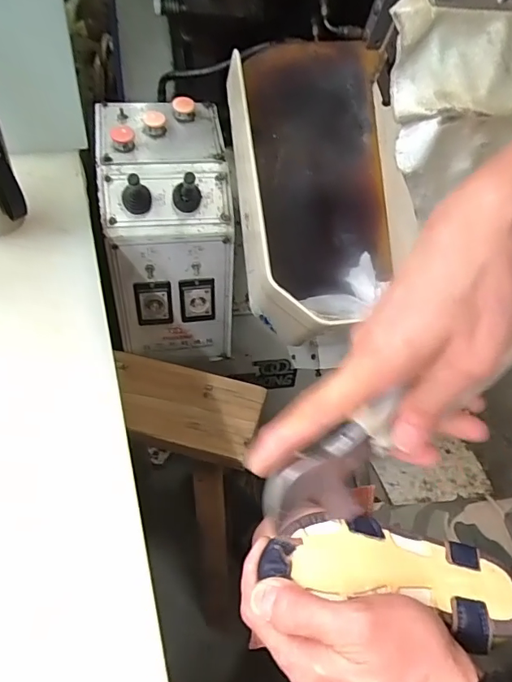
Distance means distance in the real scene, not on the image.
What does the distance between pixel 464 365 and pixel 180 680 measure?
944 millimetres

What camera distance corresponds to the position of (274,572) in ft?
0.930

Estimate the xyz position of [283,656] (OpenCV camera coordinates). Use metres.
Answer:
(0.015, 0.173, 0.262)

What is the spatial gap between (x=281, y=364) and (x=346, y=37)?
664 millimetres

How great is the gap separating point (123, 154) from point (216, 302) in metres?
0.266

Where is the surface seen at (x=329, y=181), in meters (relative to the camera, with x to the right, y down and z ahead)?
(0.111, -0.242, 0.721)

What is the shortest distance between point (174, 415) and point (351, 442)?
1.692ft

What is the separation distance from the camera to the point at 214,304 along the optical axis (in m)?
0.803

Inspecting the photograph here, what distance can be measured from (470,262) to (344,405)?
3.51 inches

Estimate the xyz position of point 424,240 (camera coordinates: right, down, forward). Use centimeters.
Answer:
(8.7, -5.2, 24.7)

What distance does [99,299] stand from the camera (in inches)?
19.62

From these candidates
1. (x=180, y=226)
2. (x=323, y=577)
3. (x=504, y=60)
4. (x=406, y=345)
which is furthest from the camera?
(x=180, y=226)

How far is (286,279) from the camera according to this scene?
71.9 centimetres

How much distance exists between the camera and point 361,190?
2.402 ft

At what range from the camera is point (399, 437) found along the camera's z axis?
0.812 feet

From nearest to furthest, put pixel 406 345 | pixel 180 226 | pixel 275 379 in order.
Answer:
pixel 406 345
pixel 180 226
pixel 275 379

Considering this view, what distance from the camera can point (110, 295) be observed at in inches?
29.55

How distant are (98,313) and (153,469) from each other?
81.5cm

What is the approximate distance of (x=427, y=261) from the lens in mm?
237

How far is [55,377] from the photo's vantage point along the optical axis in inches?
19.41

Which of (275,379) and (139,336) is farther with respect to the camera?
(275,379)

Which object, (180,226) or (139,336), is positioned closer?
(180,226)

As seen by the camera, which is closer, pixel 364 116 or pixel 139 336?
pixel 364 116
